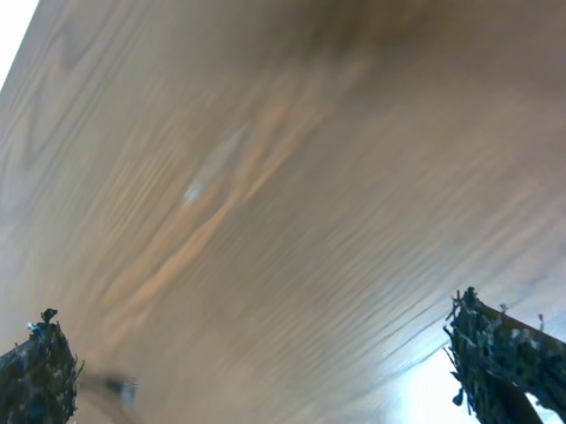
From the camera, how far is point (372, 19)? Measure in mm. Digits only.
251
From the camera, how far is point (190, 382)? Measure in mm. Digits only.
343
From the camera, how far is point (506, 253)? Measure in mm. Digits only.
231
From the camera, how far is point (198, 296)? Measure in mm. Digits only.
330
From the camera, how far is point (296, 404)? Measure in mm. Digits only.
298
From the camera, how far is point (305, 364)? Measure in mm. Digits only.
291
